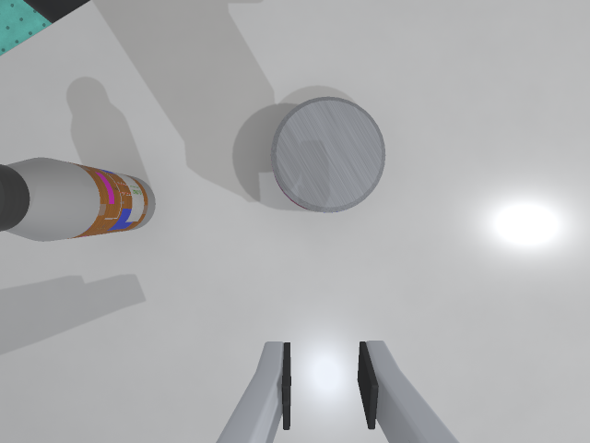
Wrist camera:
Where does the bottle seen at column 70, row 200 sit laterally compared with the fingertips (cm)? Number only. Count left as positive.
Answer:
12.6
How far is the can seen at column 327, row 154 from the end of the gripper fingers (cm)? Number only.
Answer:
14.6
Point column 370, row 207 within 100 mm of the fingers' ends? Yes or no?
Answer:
No
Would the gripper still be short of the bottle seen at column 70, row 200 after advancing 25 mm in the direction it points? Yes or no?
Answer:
Yes
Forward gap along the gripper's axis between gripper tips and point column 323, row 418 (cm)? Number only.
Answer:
10.0
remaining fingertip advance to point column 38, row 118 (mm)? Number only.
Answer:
162
